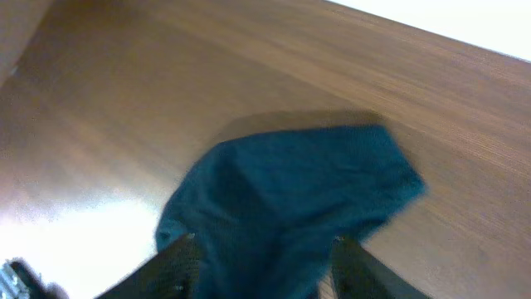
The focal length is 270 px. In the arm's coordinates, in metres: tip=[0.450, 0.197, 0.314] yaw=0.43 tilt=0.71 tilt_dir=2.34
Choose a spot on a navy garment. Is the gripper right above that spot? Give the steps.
Navy garment: at (286, 189)
Going straight down, the gripper lands at: (322, 222)
Offset right in the picture ≈ -0.048 m
Offset up in the picture ≈ 0.044 m
Picture right, in the arm's axes = (cos(yaw), sin(yaw)) = (cos(0.43), sin(0.43)) = (0.909, 0.417)
Picture up, in the arm's axes = (-sin(yaw), cos(yaw)) = (-0.417, 0.909)
Move = offset right × picture right + offset up × picture up = -0.048 × (0.909, 0.417) + 0.044 × (-0.417, 0.909) = (-0.062, 0.020) m
Goal = tip + move = (0.450, 0.197) + (-0.062, 0.020) = (0.388, 0.217) m
Distance to move = √((-0.062)² + 0.020²) = 0.065 m
Lined up (within 0.02 m)? 0.065 ≥ 0.02, so no
